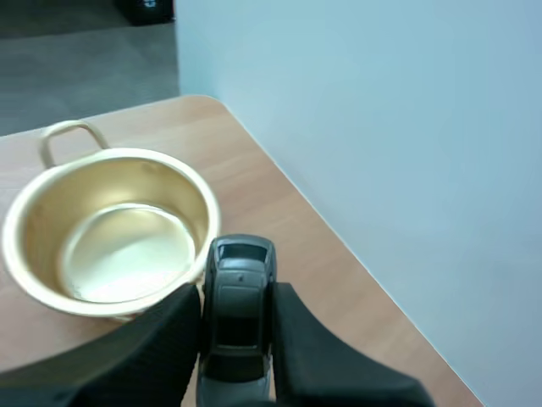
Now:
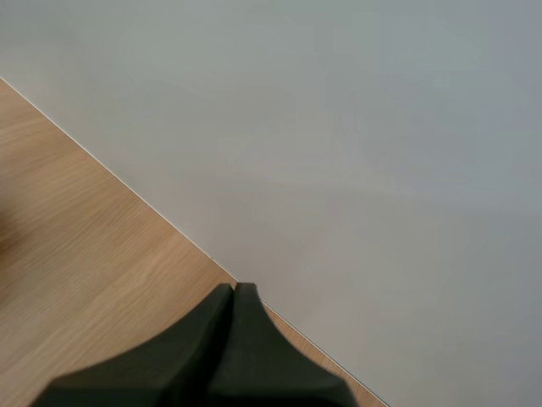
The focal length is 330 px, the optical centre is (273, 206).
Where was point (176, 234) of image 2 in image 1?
[404, 315]
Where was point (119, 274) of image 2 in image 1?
hidden
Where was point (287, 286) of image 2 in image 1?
out of view
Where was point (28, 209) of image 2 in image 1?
hidden
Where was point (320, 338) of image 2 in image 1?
out of view
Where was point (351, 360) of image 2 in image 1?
out of view
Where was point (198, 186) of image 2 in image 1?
[489, 273]
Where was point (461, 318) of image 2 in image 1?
out of view
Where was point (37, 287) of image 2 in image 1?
hidden
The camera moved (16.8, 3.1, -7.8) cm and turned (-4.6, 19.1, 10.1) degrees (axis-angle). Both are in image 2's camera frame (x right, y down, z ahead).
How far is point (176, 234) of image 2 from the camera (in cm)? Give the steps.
In image 1: (404, 315)
Lens distortion: small
Corrected for the turn = (404, 315) rotated by (4.6, -19.1, -10.1) degrees = (300, 266)
Shift in x = 300 - 176 = 124 px
Pixels from centre = 300 - 273 = 27 px
Depth = (focal length * move right - pixels from centre * move ahead) / shift = (330 * 16.8 - 27 * (-7.8)) / 124 = (5544 - (-210.6)) / 124 = 5754.6 / 124 = 46.4 cm
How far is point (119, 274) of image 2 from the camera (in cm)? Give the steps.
In image 1: hidden, so can't triangulate
Depth ~ 40.0 cm
